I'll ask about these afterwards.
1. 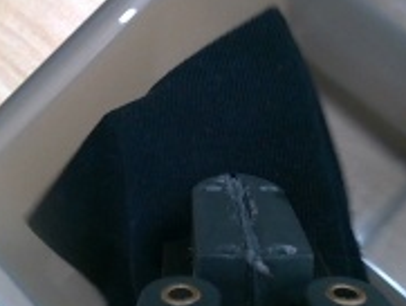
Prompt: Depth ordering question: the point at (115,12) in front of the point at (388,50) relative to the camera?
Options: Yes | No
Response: Yes

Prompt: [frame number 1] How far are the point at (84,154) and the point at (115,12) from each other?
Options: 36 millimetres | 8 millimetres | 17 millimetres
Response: 36 millimetres

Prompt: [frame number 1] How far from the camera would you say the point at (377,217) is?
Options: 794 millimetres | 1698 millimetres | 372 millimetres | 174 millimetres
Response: 174 millimetres

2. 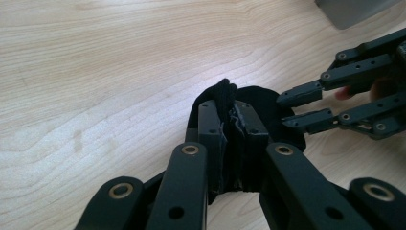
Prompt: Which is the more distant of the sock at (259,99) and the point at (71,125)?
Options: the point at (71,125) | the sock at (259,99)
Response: the sock at (259,99)

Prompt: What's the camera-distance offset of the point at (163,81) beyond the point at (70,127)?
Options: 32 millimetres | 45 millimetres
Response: 32 millimetres

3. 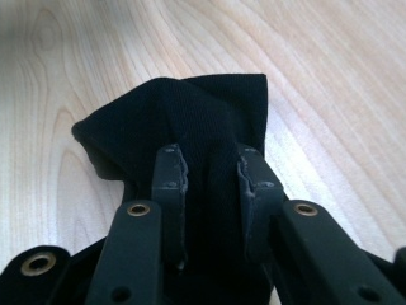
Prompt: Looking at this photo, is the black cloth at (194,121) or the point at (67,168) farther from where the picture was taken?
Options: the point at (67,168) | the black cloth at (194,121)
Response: the point at (67,168)

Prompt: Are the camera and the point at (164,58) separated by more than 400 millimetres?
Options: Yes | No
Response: No

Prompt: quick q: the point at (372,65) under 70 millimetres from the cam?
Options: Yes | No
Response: No

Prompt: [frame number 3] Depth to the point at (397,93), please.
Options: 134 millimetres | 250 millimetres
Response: 134 millimetres

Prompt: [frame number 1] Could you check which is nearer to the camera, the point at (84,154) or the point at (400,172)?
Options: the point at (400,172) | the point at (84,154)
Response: the point at (84,154)

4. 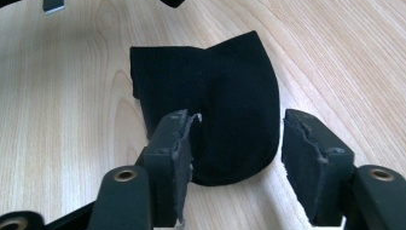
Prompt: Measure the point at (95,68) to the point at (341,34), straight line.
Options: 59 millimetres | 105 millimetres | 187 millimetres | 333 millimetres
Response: 187 millimetres

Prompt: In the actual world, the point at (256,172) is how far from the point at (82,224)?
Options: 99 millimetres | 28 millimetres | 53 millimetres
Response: 99 millimetres

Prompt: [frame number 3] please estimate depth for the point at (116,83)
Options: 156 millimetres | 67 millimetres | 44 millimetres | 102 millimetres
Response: 156 millimetres

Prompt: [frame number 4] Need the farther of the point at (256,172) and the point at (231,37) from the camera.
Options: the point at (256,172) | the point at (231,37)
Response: the point at (231,37)

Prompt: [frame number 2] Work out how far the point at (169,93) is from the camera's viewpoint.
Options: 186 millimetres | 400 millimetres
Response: 186 millimetres

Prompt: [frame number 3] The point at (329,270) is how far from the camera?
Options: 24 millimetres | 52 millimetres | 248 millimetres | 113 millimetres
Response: 52 millimetres

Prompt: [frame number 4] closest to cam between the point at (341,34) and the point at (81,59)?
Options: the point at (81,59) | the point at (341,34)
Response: the point at (341,34)

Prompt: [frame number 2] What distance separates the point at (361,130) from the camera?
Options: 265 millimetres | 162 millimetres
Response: 162 millimetres

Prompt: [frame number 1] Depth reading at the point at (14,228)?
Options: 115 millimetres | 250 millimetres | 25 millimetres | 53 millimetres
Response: 115 millimetres

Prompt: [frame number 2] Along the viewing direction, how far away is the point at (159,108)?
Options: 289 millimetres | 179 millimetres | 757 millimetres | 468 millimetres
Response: 179 millimetres

